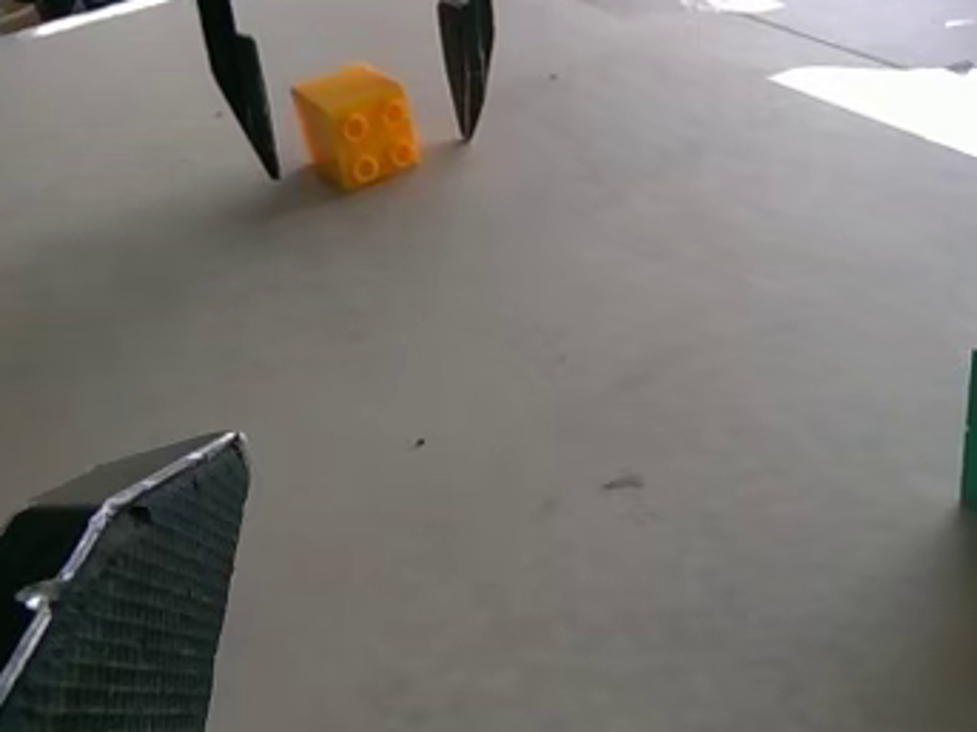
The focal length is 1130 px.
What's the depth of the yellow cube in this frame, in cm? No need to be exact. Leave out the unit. 38
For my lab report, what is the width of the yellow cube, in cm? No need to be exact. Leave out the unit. 4
